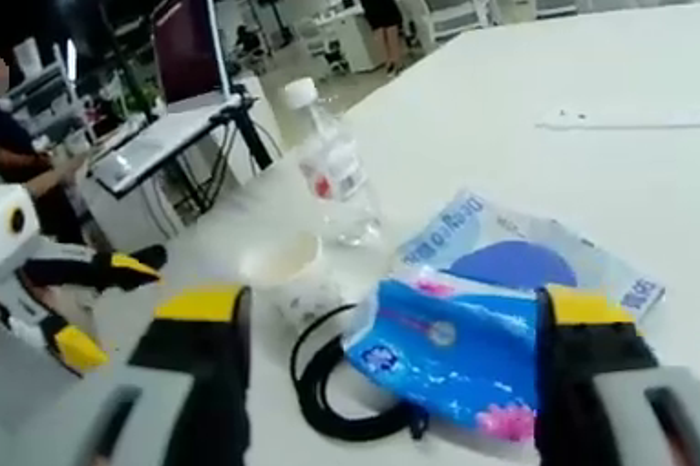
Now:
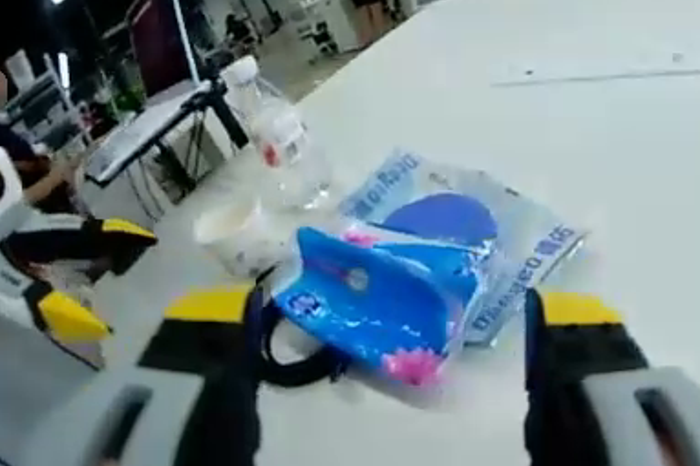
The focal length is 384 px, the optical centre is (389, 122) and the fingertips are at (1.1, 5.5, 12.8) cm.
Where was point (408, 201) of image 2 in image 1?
[477, 247]
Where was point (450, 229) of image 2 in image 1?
[527, 278]
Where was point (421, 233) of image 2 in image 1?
[495, 281]
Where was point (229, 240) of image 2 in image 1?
[285, 286]
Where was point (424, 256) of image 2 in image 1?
[514, 310]
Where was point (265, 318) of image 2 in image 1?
[319, 364]
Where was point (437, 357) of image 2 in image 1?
[533, 413]
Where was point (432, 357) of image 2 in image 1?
[528, 414]
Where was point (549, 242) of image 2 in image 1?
[633, 295]
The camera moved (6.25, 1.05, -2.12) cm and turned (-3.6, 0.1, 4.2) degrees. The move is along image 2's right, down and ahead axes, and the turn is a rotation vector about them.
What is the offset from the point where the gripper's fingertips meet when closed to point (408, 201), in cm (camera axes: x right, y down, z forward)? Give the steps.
Match in image 1: (477, 247)
Lens distortion: small
Corrected for the turn = (477, 247) rotated by (3.6, -0.1, -4.2) degrees = (483, 214)
Disparity in x = 483 - 408 = 75 px
Pixels from centre = 483 - 389 = 94 px
Depth = (focal length * move right - pixels from centre * move ahead) / disparity = (384 * 6.25 - 94 * (-2.12)) / 75 = (2400 - (-199.28)) / 75 = 2599.28 / 75 = 34.7 cm
Right of the camera ≈ 1.7 cm
Down from the camera ≈ 7.3 cm
Offset = (right, down, depth) - fingertips = (1.7, 7.3, 34.7) - (1.1, 5.5, 12.8) = (0.6, 1.8, 21.9) cm
Is that point where the fingertips would close? no
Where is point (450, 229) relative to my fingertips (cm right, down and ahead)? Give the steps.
Match in image 1: (527, 278)
Lens distortion: too large to triangulate
Depth ≈ 28.1 cm
Right of the camera ≈ 4.6 cm
Down from the camera ≈ 8.1 cm
Offset = (right, down, depth) - fingertips = (4.6, 8.1, 28.1) - (1.1, 5.5, 12.8) = (3.5, 2.6, 15.3) cm
Is that point where the fingertips would close? no
